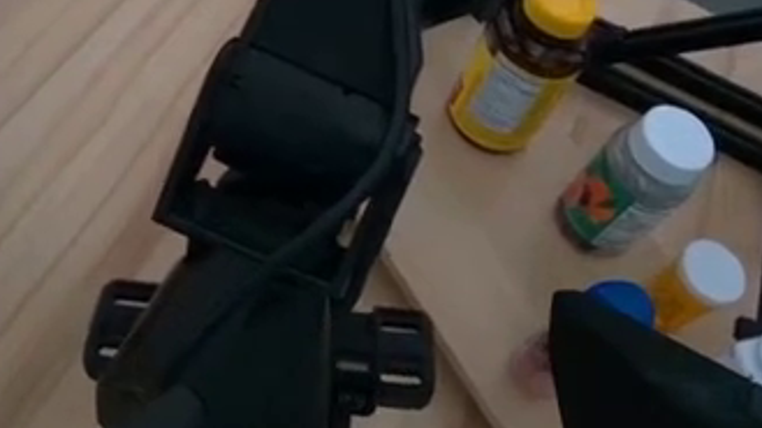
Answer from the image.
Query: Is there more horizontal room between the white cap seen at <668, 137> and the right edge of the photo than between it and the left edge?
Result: no
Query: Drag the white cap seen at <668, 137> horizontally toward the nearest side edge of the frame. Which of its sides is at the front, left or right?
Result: right
